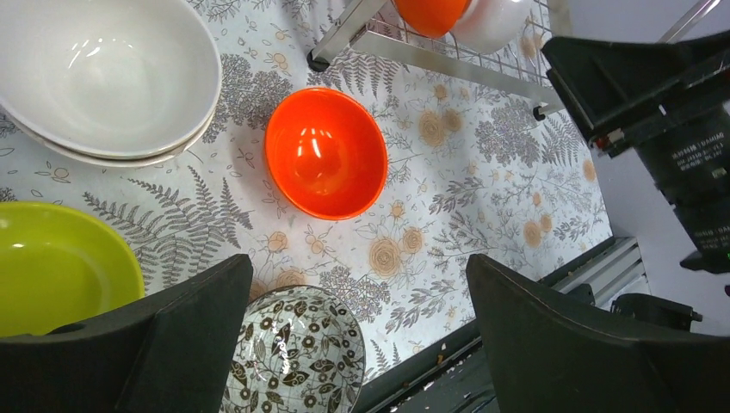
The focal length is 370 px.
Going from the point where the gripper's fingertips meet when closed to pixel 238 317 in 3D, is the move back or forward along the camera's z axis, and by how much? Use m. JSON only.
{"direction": "back", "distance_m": 0.018}

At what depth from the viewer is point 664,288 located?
68.4 cm

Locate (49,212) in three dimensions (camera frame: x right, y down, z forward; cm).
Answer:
(-18.1, 0.1, 20.9)

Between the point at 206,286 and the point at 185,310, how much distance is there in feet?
0.042

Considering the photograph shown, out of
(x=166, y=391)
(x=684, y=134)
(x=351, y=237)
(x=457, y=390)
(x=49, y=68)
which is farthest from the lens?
(x=457, y=390)

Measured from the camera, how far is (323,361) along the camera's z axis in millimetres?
313

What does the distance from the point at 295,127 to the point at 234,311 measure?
21.8 centimetres

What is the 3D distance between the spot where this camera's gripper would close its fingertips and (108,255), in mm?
182

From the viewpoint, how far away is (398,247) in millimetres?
398

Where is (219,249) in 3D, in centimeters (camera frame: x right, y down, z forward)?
(-12.0, 3.2, 30.1)

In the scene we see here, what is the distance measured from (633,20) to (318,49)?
58.2cm

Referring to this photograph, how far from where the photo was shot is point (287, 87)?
0.356 metres

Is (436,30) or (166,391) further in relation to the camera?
(436,30)

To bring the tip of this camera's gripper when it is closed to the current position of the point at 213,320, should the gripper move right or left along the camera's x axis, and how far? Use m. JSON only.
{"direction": "left", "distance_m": 0.044}

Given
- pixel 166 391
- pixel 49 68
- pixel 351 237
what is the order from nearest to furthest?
pixel 166 391 < pixel 49 68 < pixel 351 237

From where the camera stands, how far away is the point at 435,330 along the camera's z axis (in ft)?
1.338

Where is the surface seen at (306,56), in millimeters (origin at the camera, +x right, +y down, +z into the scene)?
(-61, -155, 371)

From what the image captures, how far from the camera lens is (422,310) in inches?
15.84

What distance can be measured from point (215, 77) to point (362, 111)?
129mm

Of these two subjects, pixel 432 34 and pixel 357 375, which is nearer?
pixel 357 375

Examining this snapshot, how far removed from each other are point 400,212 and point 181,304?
327 mm

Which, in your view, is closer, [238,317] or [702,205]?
[238,317]

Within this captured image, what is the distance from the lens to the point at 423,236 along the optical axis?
41.9cm

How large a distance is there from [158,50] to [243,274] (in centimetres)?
20.0

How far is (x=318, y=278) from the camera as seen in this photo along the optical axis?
1.127 feet

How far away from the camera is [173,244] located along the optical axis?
0.284 metres

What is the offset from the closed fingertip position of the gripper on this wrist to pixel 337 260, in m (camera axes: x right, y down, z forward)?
(-0.026, 0.029, 0.207)
